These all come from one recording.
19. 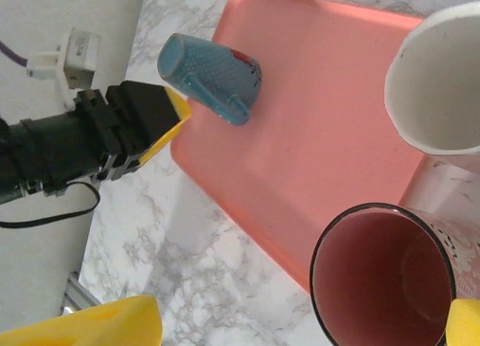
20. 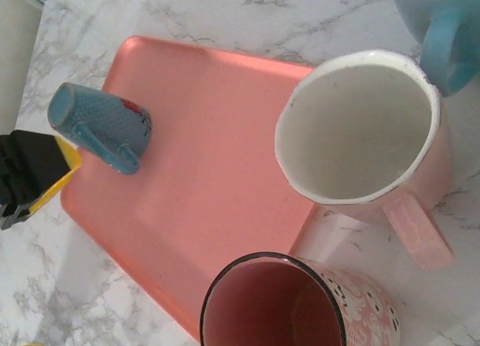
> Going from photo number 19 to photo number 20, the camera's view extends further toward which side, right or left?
right
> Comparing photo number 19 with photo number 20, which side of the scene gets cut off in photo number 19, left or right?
right
